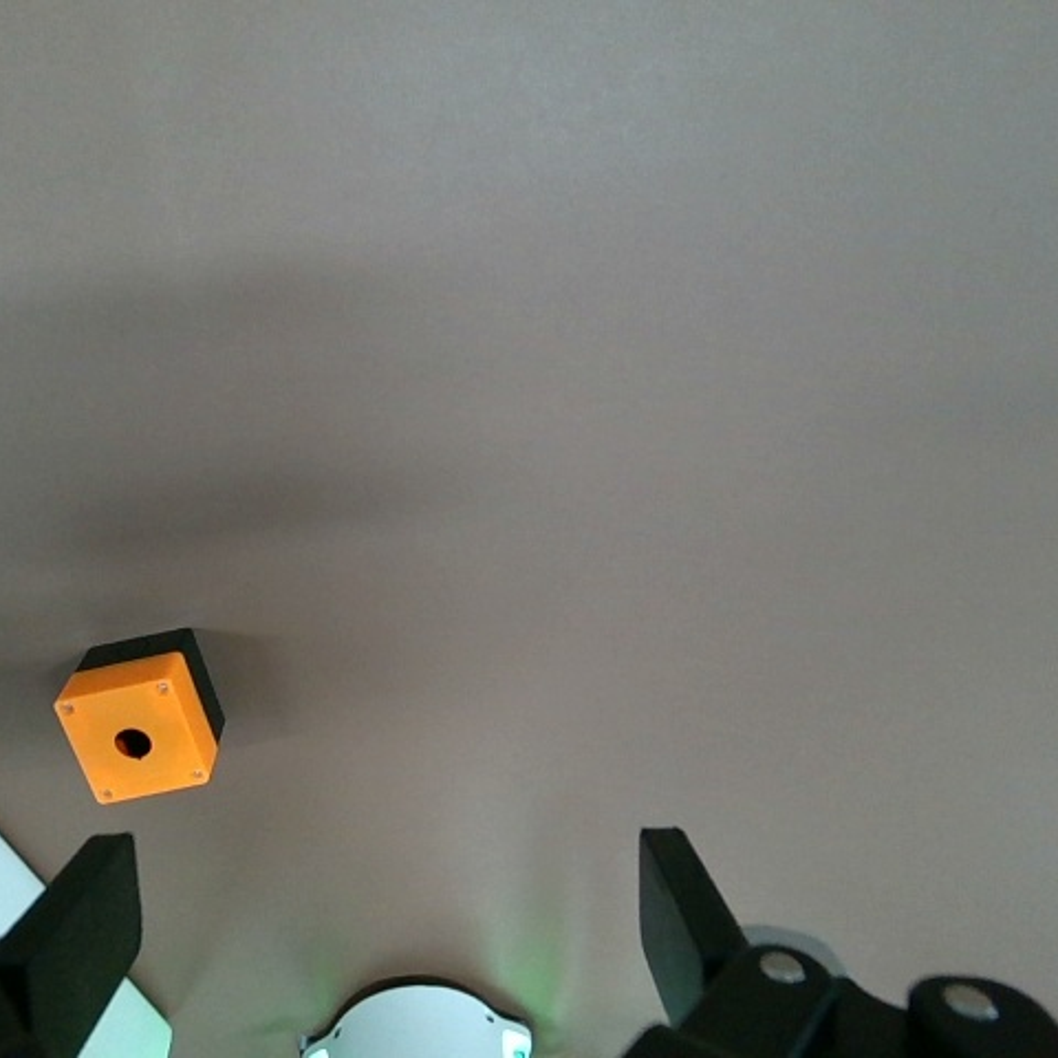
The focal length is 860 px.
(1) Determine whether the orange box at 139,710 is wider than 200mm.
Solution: No.
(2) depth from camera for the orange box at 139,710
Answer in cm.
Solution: 50.0
